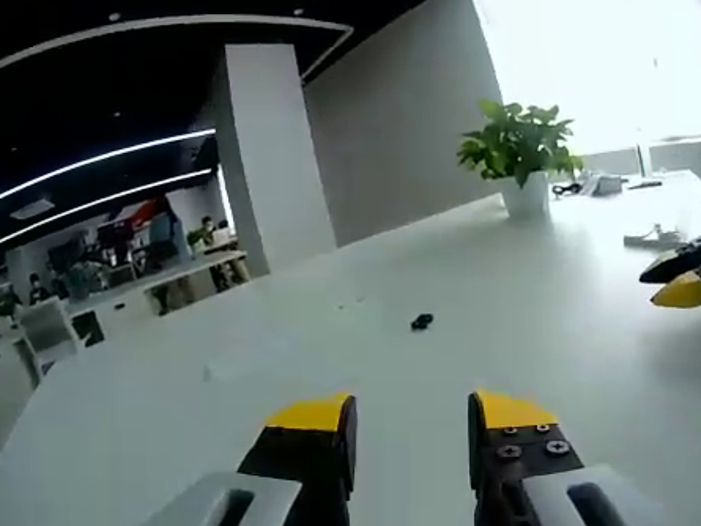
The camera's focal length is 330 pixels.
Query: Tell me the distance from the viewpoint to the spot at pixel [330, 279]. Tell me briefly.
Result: 0.80 metres or so.
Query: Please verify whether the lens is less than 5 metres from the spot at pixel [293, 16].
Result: yes
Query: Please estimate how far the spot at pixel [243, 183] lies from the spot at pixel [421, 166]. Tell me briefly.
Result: Close to 1.49 metres.
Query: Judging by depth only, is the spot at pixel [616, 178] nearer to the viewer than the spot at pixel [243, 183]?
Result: yes
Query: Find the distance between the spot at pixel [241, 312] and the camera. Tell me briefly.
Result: Close to 0.71 metres.
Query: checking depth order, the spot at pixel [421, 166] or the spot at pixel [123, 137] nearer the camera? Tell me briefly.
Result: the spot at pixel [421, 166]
